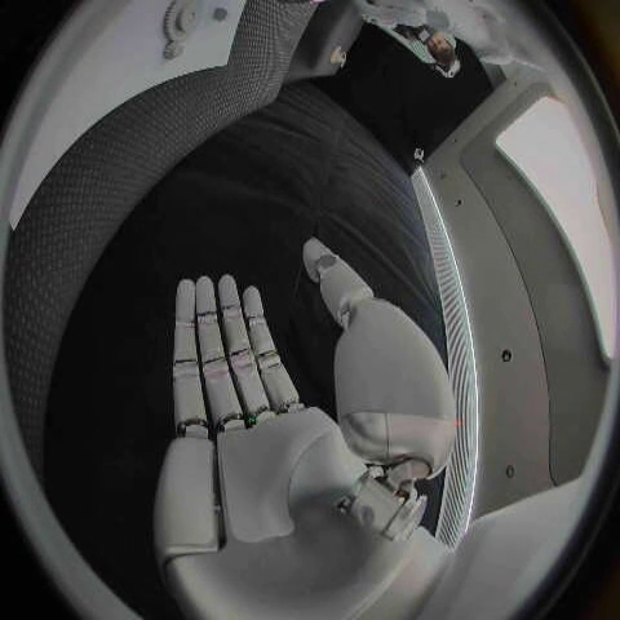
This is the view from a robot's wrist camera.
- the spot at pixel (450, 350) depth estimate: 120.3 centimeters
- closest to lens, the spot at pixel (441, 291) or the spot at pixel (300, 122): the spot at pixel (300, 122)
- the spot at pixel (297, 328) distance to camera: 65.6 centimeters
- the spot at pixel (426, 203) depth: 177.3 centimeters
